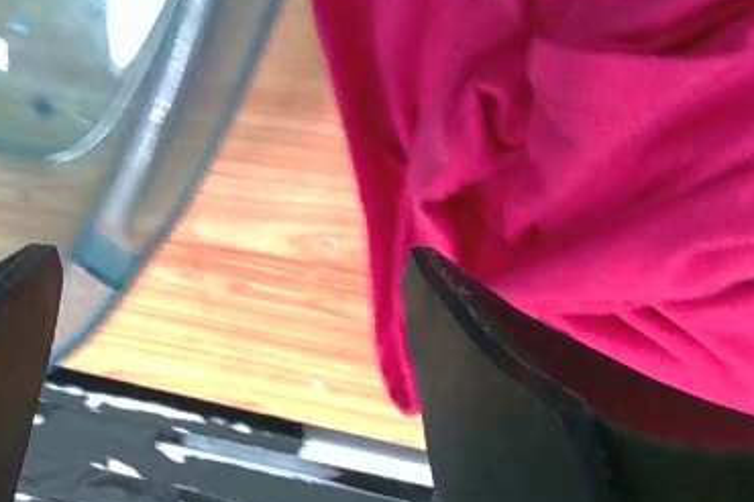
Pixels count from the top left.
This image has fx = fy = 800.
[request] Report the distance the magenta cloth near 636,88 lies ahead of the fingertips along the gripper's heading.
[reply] About 3.3 cm.
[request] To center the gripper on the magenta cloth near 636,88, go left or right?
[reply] The magenta cloth near 636,88? right.
